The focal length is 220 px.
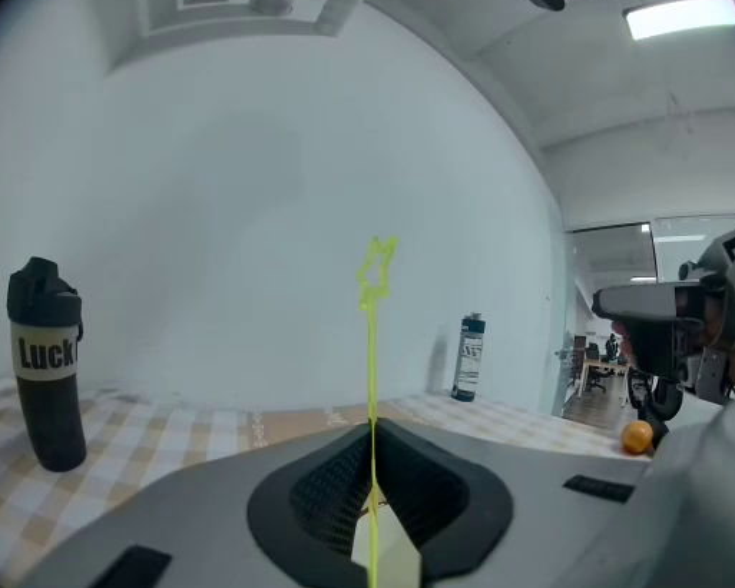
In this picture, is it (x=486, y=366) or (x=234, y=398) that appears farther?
(x=486, y=366)

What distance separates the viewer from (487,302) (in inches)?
31.98

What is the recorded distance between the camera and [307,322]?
1.466 feet

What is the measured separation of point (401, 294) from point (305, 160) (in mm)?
409

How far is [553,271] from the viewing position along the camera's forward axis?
1432 millimetres

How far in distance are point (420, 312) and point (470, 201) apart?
529mm

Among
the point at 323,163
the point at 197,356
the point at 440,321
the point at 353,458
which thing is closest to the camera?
the point at 353,458

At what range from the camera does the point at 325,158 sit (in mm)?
481

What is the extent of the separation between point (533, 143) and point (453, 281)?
2.828 metres

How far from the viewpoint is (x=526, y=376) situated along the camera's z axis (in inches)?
41.89

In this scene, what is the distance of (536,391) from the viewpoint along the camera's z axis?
3.902 ft

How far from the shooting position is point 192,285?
0.339 m

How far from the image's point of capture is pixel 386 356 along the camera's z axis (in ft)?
1.788

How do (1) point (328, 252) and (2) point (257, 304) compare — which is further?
(1) point (328, 252)

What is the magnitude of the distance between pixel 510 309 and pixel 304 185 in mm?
1022

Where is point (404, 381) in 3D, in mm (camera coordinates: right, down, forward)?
(104, 247, 574)

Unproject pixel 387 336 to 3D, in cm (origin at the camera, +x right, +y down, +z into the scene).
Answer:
(5.2, 11.2, 54.9)

